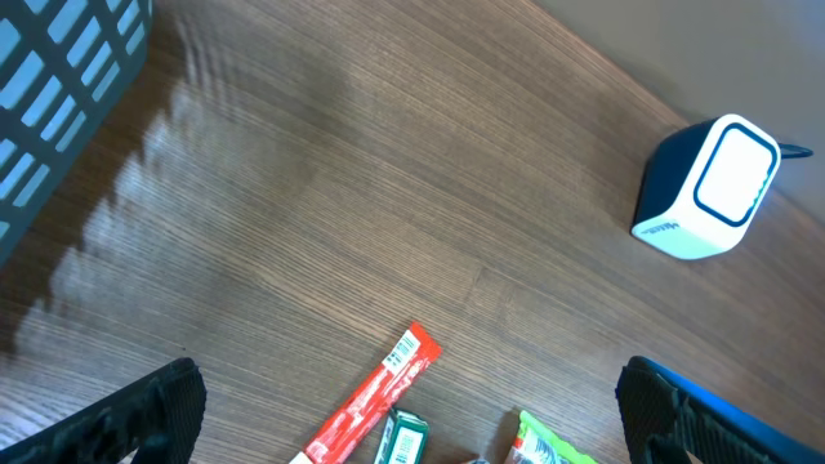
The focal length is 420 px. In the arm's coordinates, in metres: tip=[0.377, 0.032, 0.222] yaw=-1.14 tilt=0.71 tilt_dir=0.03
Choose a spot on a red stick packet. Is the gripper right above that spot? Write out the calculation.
Red stick packet: at (417, 349)
Where the gripper would land: (309, 331)
Offset right in the image ≈ 0.084 m
Offset up in the image ≈ -0.013 m
Image right, in the arm's axes = (cos(yaw), sin(yaw)) = (cos(-1.14), sin(-1.14)) = (0.418, -0.909)
Image up, in the arm's axes = (-sin(yaw), cos(yaw)) = (0.909, 0.418)
Move = offset right * image right + offset up * image up = 0.084 * (0.418, -0.909) + (-0.013) * (0.909, 0.418) = (0.023, -0.082) m
Goal = tip + move = (0.377, 0.032) + (0.023, -0.082) = (0.400, -0.050) m
Distance to move = sqrt(0.023^2 + (-0.082)^2) = 0.085 m
Lined up (within 0.02 m)? 0.085 >= 0.02, so no
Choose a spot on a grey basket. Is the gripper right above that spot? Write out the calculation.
Grey basket: at (72, 40)
Where the gripper would land: (309, 331)
Offset right in the image ≈ -0.130 m
Offset up in the image ≈ 0.141 m
Image right, in the arm's axes = (cos(yaw), sin(yaw)) = (cos(-1.14), sin(-1.14)) = (0.418, -0.909)
Image up, in the arm's axes = (-sin(yaw), cos(yaw)) = (0.909, 0.418)
Move = offset right * image right + offset up * image up = -0.130 * (0.418, -0.909) + 0.141 * (0.909, 0.418) = (0.074, 0.177) m
Goal = tip + move = (0.377, 0.032) + (0.074, 0.177) = (0.451, 0.209) m
Distance to move = sqrt(0.074^2 + 0.177^2) = 0.192 m
Lined up (within 0.02 m)? 0.192 >= 0.02, so no
